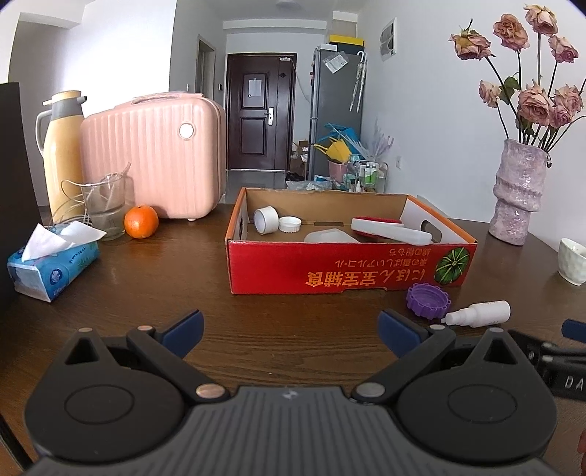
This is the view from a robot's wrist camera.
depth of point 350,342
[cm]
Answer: 25.2 centimetres
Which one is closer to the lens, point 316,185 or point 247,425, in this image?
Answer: point 247,425
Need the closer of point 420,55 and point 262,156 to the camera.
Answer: point 420,55
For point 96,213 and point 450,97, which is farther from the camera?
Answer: point 450,97
